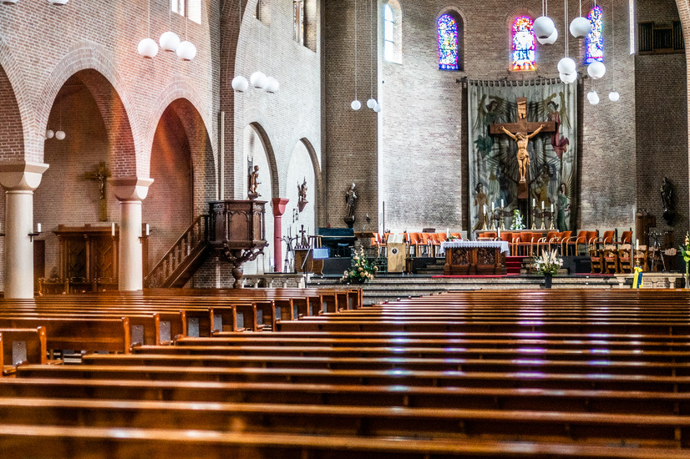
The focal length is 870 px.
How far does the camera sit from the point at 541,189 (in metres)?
28.3

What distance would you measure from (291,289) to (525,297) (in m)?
5.98

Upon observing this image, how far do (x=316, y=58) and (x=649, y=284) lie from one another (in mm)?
11899

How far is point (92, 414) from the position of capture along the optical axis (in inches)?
151

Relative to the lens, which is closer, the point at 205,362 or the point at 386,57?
the point at 205,362

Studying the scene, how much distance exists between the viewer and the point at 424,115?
2861 centimetres

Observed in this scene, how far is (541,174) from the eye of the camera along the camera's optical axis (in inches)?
1114

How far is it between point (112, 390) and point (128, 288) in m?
14.3

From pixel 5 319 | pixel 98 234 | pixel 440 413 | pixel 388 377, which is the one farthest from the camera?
pixel 98 234

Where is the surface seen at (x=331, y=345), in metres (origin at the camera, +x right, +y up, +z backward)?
(-0.09, -0.84, -6.28)

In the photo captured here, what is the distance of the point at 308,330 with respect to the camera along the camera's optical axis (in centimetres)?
789

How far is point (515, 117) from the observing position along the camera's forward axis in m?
28.8

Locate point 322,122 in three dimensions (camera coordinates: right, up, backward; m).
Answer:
(-0.69, 3.31, -26.75)

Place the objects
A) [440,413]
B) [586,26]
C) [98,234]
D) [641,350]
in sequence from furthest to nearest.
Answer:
[98,234]
[586,26]
[641,350]
[440,413]

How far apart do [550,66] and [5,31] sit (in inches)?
755

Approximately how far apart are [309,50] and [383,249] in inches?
249

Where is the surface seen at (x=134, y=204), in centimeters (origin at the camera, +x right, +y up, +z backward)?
(-443, 53, -1871)

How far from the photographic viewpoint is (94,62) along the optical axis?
16.6 metres

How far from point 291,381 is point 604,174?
24.0 metres

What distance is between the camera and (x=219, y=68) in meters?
20.9

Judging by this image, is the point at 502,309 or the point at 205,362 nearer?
the point at 205,362

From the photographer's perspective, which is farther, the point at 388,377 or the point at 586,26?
the point at 586,26

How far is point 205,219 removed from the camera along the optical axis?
67.3ft
